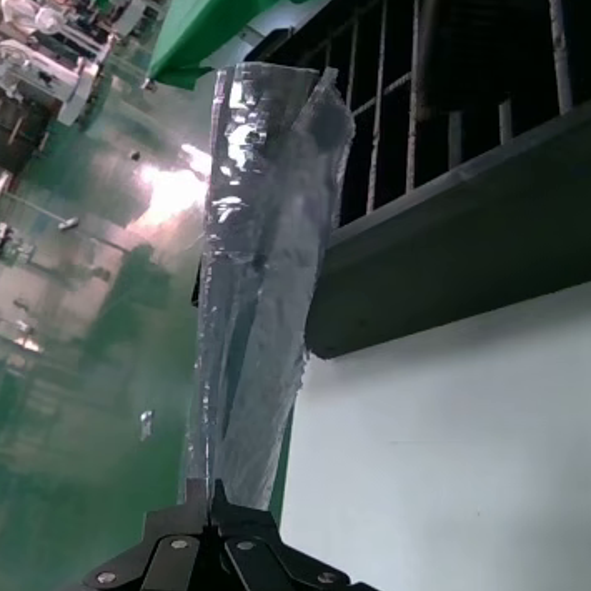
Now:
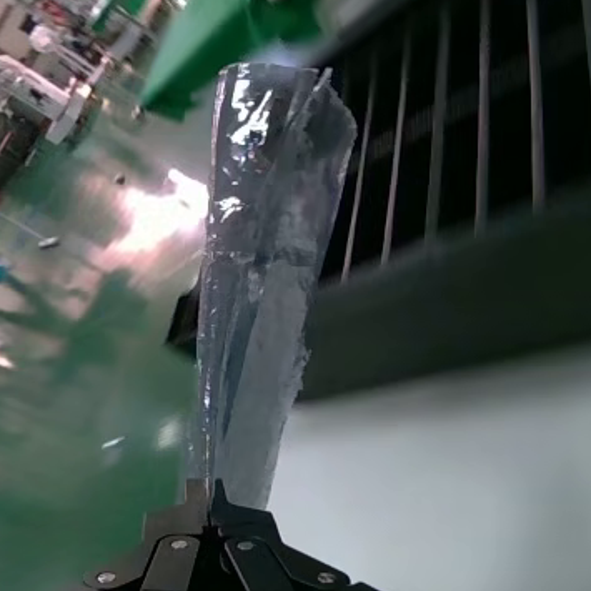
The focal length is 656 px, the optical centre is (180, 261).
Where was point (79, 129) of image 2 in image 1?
[90, 108]
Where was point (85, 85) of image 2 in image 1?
[93, 64]
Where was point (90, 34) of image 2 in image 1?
[94, 11]
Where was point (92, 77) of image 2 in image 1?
[99, 55]
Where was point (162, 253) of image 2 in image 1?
[181, 226]
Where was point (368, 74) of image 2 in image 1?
[379, 14]
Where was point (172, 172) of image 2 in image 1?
[185, 145]
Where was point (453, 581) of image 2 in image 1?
[493, 515]
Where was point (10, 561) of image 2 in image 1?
[52, 537]
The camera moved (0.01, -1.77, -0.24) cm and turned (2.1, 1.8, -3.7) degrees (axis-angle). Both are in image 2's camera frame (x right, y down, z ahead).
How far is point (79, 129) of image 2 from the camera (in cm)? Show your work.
In image 1: (90, 108)
Lens distortion: small
Corrected for the turn = (90, 108) rotated by (-2.1, -1.8, 3.7) degrees = (79, 126)
Shift in y = 126 - 129 = -3 px, too small to triangulate
Depth ≈ 627.4 cm
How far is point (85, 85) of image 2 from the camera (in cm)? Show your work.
In image 1: (93, 64)
Lens distortion: small
Corrected for the turn = (93, 64) rotated by (-2.1, -1.8, 3.7) degrees = (85, 83)
Shift in y = 83 - 85 = -2 px, too small to triangulate
Depth ≈ 607.8 cm
